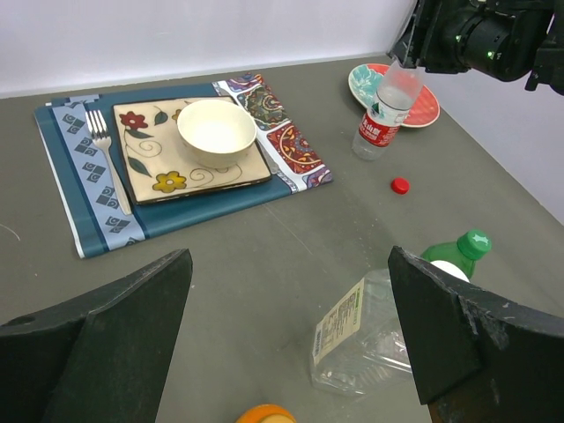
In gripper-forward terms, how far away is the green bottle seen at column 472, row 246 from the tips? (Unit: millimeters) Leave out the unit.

134

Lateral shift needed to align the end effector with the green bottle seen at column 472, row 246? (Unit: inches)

8.0 right

